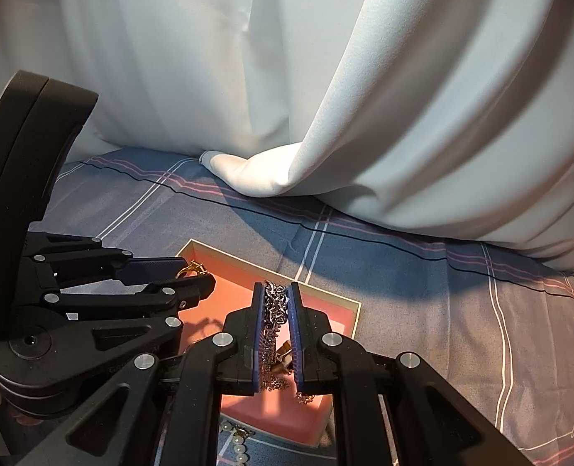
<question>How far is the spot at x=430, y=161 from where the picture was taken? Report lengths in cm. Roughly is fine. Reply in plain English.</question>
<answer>The distance between the lens and the spot at x=430, y=161 is 21 cm.</answer>
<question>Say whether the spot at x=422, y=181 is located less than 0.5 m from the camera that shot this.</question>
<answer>yes</answer>
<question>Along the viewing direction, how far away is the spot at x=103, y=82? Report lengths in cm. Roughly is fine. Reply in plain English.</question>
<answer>From where the picture was taken, the spot at x=103, y=82 is about 32 cm away.</answer>
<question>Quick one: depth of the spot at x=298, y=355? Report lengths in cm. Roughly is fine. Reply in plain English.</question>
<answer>The camera sees the spot at x=298, y=355 at a depth of 7 cm.</answer>
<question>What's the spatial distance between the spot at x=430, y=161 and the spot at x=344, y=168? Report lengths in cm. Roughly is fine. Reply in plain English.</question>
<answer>Measured in 3D, the distance from the spot at x=430, y=161 to the spot at x=344, y=168 is 9 cm.</answer>
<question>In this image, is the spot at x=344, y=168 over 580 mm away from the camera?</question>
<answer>no</answer>
